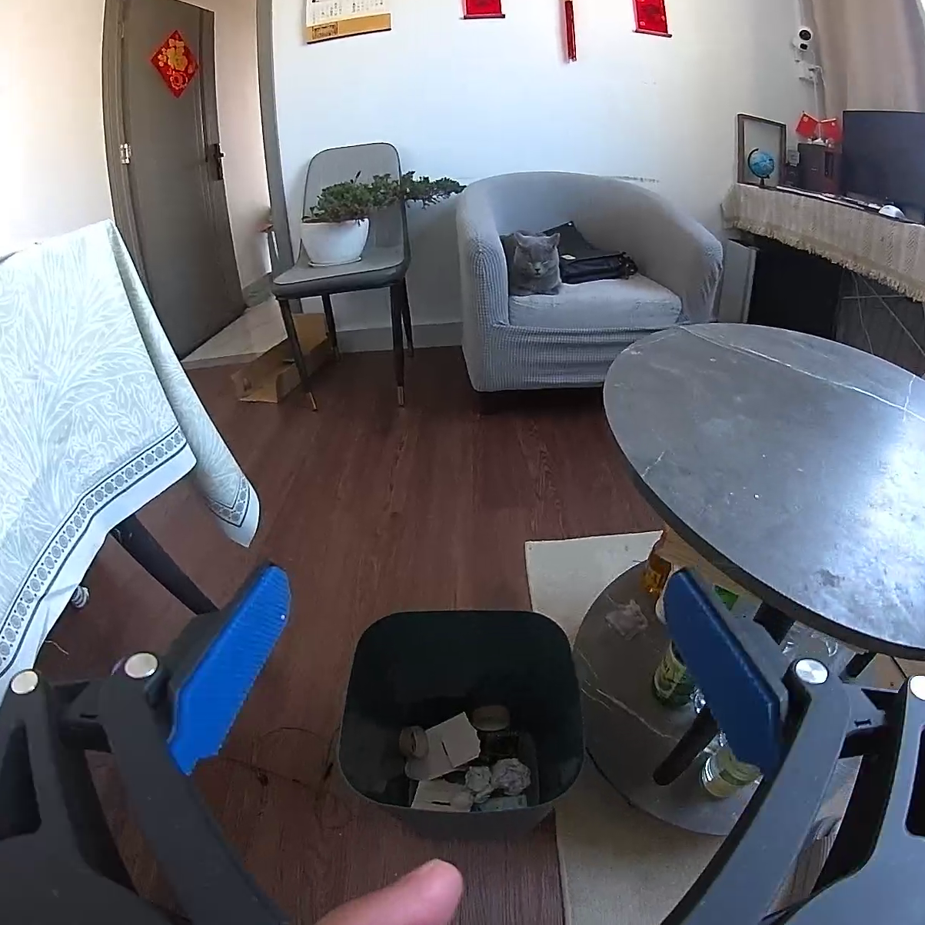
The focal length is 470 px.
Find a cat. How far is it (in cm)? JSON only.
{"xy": [534, 264], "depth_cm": 109.0}
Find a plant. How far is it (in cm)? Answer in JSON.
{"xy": [346, 201], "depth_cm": 118.7}
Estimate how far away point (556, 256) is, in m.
1.10
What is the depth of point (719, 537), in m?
0.23
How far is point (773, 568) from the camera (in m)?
0.21
